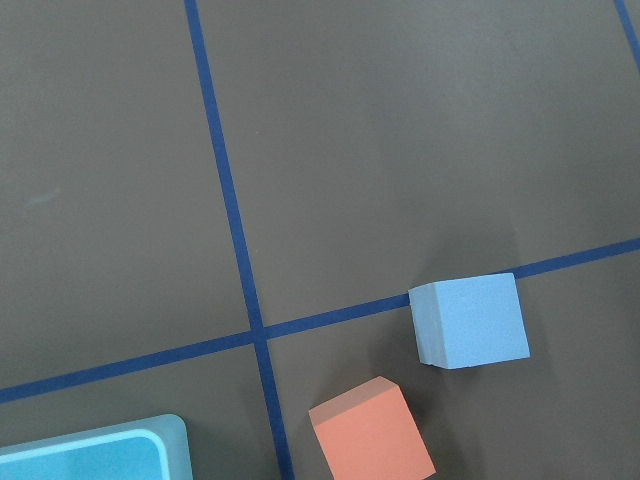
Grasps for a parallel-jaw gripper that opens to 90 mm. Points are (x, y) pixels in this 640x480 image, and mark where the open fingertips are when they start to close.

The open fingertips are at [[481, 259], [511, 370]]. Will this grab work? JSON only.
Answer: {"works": true}

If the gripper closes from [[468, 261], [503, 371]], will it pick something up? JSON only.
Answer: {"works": true}

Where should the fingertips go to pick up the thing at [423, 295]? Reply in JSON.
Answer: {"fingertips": [[461, 263], [475, 377]]}

